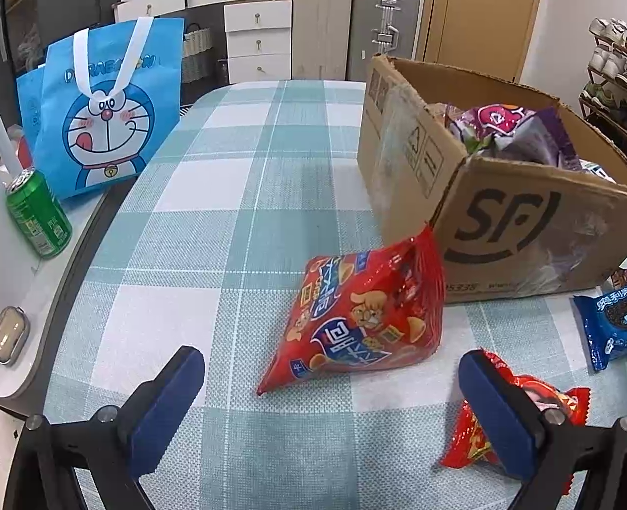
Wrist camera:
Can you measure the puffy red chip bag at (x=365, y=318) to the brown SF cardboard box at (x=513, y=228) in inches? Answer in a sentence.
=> The puffy red chip bag at (x=365, y=318) and the brown SF cardboard box at (x=513, y=228) sit about 3.2 inches from each other.
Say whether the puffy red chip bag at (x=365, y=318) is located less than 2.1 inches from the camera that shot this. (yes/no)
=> no
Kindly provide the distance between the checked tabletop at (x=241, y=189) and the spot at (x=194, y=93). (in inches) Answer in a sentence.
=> Taking depth into account, the checked tabletop at (x=241, y=189) and the spot at (x=194, y=93) are 64.3 inches apart.
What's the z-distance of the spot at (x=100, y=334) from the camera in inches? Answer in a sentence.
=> Along the camera's viewing axis, the spot at (x=100, y=334) is 6.0 inches out.
